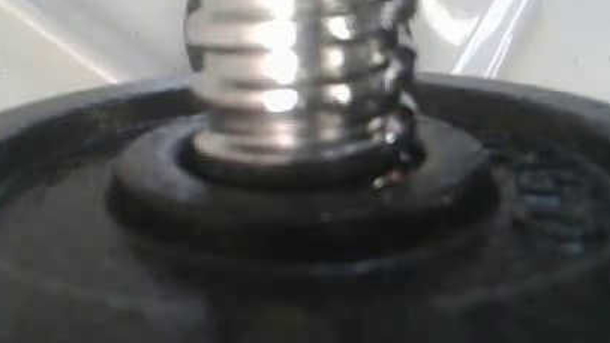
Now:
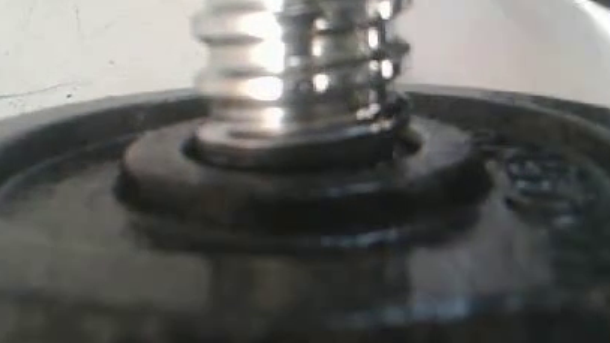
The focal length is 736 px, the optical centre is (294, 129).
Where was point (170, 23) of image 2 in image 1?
out of view
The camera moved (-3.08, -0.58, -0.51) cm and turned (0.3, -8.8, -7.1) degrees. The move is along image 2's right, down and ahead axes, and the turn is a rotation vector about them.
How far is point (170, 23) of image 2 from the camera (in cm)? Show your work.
In image 1: out of view, so can't triangulate
Depth by eye ≈ 26.7 cm
